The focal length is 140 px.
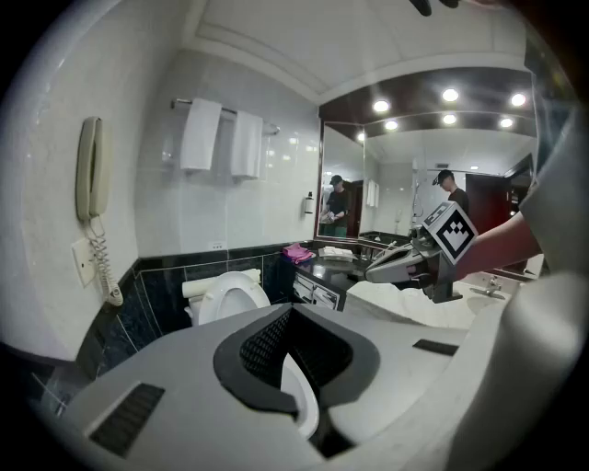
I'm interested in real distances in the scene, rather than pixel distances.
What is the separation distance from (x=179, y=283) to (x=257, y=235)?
0.524 meters

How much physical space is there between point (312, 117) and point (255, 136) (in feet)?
2.208

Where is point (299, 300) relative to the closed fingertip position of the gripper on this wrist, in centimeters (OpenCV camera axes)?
(4.0, 37.4, 72.2)

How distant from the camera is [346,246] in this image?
1.130 m

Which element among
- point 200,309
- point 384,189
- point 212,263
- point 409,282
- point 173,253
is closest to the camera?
point 409,282

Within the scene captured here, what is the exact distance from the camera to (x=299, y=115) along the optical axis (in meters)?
0.878

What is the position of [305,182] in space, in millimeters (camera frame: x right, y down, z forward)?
(100, -389, 1022)

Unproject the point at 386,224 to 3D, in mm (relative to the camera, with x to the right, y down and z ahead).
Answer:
(898, -81, 1179)

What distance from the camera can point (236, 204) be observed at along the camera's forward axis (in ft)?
2.397

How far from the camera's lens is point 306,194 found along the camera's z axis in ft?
3.456

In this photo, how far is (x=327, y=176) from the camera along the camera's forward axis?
1120 mm

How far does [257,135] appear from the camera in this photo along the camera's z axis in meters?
0.640

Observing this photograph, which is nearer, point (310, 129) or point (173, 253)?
point (173, 253)

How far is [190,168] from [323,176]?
3.185 ft

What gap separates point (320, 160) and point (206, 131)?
2.895 feet

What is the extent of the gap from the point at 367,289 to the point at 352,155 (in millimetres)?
1077

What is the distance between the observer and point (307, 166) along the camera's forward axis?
1014mm

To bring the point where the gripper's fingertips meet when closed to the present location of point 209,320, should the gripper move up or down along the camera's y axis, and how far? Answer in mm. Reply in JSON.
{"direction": "down", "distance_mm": 332}

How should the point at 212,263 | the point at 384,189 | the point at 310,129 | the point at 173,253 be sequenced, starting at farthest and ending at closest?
the point at 384,189 → the point at 310,129 → the point at 212,263 → the point at 173,253

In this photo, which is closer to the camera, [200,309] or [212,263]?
[200,309]

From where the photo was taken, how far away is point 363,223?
1.153 m

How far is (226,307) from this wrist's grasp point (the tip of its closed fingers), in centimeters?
62.1

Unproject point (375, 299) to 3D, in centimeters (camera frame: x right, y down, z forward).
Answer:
(35.7, 28.2, 50.6)

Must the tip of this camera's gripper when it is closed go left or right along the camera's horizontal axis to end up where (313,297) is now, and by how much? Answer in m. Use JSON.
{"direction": "right", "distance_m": 0.113}

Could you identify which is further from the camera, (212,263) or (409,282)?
(212,263)

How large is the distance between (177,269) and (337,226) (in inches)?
46.30

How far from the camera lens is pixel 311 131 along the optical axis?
3.214 feet
